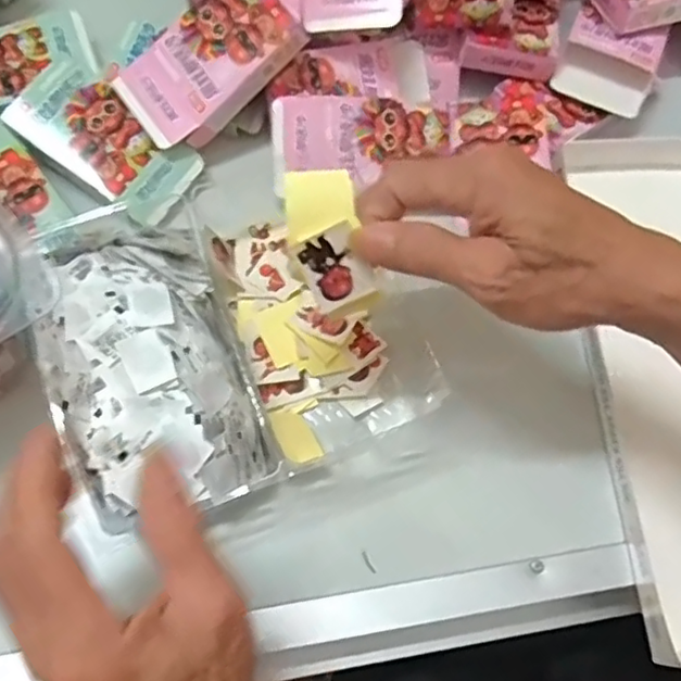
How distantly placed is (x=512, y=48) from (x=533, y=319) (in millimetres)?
273

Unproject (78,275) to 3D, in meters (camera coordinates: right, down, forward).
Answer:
(-0.150, -0.037, 0.389)

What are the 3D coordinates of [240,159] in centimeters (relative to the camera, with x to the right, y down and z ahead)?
(-7.1, -12.7, 48.7)

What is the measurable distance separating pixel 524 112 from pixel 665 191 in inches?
7.07

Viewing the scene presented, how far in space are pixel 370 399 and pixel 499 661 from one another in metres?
0.25

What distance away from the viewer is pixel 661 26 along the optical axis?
50.9 centimetres

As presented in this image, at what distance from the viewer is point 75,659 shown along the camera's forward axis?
228 mm

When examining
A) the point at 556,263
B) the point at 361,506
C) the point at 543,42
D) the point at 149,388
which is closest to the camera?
the point at 556,263

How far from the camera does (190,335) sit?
0.39 meters

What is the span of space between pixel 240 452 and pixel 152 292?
0.10 metres

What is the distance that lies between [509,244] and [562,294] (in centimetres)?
3.1

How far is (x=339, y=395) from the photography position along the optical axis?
429 millimetres

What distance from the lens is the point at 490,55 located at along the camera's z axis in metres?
0.50

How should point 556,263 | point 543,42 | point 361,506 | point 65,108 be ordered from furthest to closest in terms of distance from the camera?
point 543,42 > point 65,108 > point 361,506 > point 556,263

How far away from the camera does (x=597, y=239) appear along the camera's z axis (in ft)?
0.94

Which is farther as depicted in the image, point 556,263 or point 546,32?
point 546,32

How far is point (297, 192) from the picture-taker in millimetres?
315

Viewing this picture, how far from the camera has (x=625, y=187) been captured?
627mm

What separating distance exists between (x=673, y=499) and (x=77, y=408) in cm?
36.7

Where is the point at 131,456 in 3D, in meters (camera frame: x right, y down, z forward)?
(-0.110, 0.061, 0.353)

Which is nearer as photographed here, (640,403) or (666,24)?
(640,403)

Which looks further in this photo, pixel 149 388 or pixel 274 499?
pixel 274 499

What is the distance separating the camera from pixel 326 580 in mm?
397
